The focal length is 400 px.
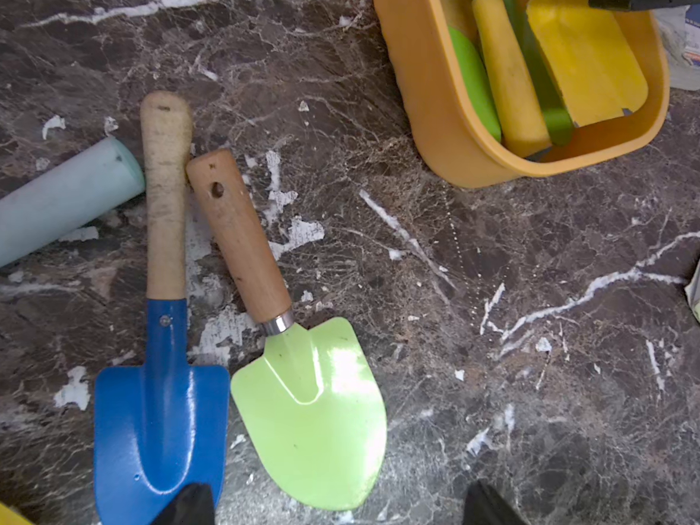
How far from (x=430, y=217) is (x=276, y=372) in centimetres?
13.4

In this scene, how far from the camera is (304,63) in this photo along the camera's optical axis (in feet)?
0.804

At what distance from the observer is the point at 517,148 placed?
0.869 feet

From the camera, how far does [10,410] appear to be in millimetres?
172

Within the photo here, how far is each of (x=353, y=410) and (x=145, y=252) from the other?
13.6 cm

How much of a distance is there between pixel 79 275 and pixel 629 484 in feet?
1.268

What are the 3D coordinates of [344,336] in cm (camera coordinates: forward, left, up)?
(22.1, 0.4, -3.9)

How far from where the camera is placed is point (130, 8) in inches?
8.37

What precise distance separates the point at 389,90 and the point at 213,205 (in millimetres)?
144

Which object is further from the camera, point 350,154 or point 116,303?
point 350,154

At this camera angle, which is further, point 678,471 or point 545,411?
point 678,471

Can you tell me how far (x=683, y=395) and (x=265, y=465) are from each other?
34.1cm

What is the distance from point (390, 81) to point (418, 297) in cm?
13.3

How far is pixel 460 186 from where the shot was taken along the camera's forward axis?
10.38 inches

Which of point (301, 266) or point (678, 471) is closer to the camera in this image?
point (301, 266)

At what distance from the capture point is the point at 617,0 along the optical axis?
0.652ft

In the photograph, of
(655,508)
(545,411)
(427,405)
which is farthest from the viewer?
(655,508)

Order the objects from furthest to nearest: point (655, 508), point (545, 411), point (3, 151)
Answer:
point (655, 508)
point (545, 411)
point (3, 151)

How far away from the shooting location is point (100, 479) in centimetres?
17.9

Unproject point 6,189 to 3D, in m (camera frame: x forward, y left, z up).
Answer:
(0.182, 0.161, 0.032)

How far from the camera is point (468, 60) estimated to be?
0.275 meters

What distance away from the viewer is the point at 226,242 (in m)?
0.189

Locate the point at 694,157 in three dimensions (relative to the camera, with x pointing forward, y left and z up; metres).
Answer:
(0.373, -0.308, 0.087)
